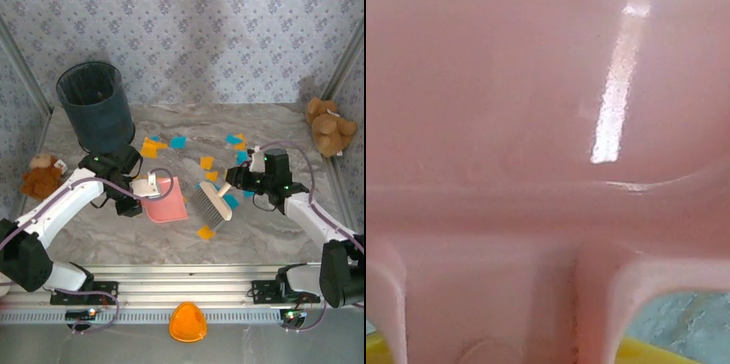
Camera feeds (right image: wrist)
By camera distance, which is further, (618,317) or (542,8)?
(542,8)

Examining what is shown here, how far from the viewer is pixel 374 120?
0.087 metres

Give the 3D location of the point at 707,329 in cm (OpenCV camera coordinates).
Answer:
(7.0, 6.5, 24.7)

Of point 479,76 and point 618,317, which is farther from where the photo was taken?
point 479,76

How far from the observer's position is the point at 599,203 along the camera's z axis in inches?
3.77

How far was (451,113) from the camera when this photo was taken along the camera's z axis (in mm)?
90

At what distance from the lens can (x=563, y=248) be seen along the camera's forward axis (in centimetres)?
7.0

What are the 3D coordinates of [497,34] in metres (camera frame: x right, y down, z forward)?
(-0.009, -0.025, 0.089)

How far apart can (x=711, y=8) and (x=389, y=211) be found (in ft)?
0.219

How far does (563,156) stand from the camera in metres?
0.096

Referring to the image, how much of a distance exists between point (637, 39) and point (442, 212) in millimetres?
46

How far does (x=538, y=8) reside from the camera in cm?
9.0

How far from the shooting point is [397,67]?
87mm

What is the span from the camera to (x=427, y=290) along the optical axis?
65mm

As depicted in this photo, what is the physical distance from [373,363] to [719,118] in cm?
7.1

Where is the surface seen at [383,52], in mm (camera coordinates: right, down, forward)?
(-28, -22, 86)

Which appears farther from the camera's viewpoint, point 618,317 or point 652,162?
point 652,162

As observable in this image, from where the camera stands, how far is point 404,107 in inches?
3.47

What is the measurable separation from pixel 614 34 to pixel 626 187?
0.089 feet

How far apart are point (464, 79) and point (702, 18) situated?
0.044 m
